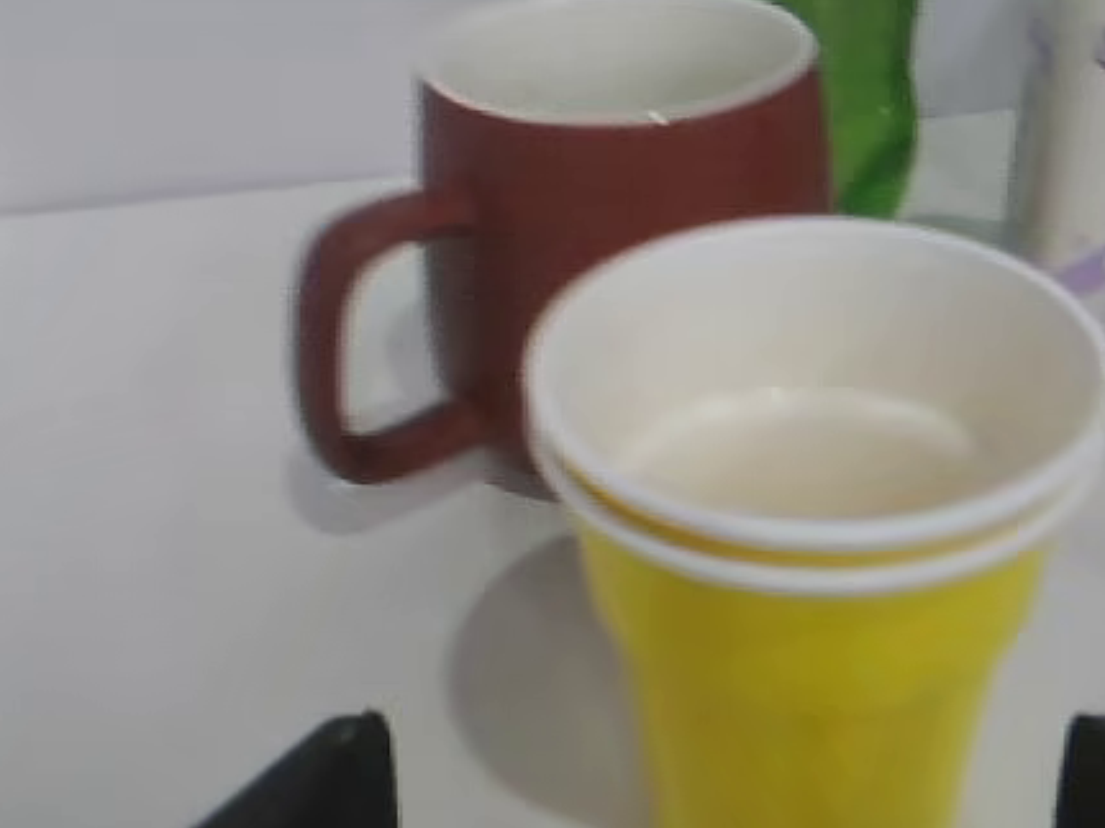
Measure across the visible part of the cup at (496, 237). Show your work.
Real size ≈ 12.4 cm
Edges: (300, 404), (770, 6)
Size in the image = √((770 − 300)² + (404 − 6)²) = 616 px
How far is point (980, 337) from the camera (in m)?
0.173
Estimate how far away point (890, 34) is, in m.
0.314
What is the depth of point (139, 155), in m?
0.390
